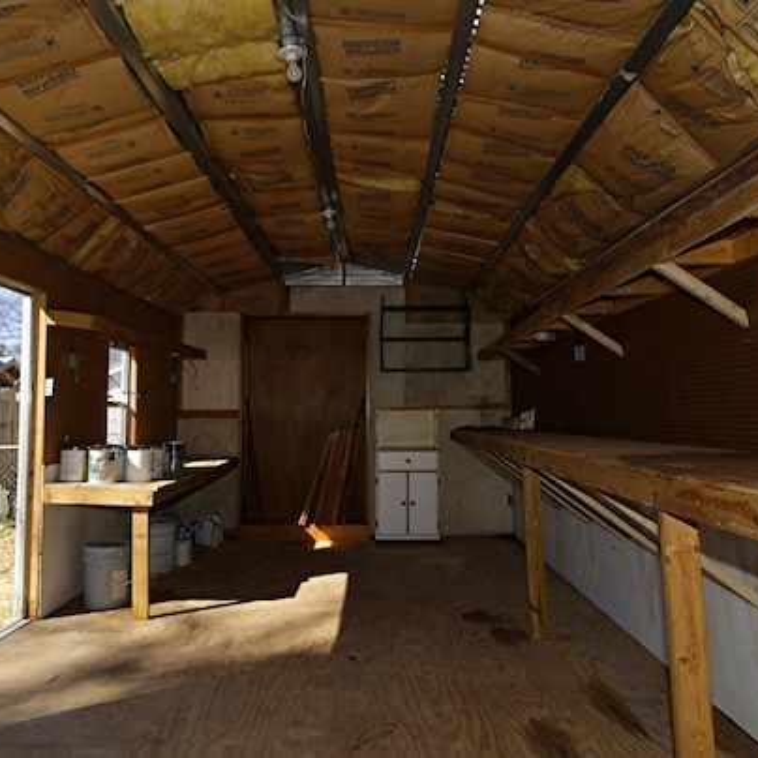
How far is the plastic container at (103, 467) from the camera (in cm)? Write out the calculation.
Endpoints: (101, 446), (101, 483)
Actual span ~ 23.9 cm
Span in pixels = 483 - 446 = 37 px
Focal length ~ 610 px
Distance from the camera = focal length * actual span / span in pixels = 610 * 23.9 / 37 = 394.0 cm
